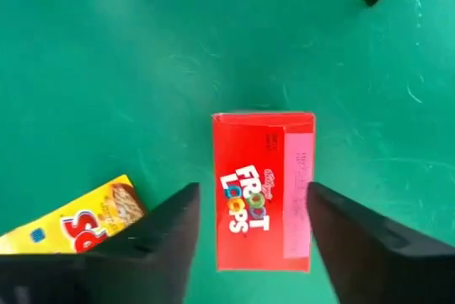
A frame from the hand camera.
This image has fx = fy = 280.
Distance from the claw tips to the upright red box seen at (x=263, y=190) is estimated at 0.7 centimeters.
